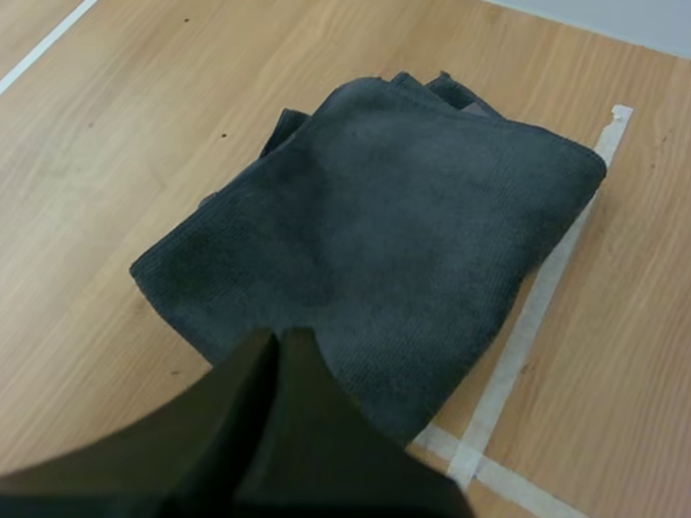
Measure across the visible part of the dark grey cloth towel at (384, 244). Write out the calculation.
True size ≈ 15.8 cm
Edges: (260, 158), (500, 325)
Apparent size = √((500 − 260)² + (325 − 158)²) = 292 px
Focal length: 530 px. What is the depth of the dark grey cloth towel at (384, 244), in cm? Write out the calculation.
Distance from the camera = focal length × true size ÷ apparent size = 530 × 15.8 ÷ 292 = 28.7 cm
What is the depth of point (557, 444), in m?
0.26
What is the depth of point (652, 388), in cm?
26.4
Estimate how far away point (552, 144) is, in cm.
28.6
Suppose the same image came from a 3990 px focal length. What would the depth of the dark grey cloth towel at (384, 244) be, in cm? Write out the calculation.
Distance from the camera = focal length × true size ÷ apparent size = 3990 × 15.8 ÷ 292 = 215.9 cm
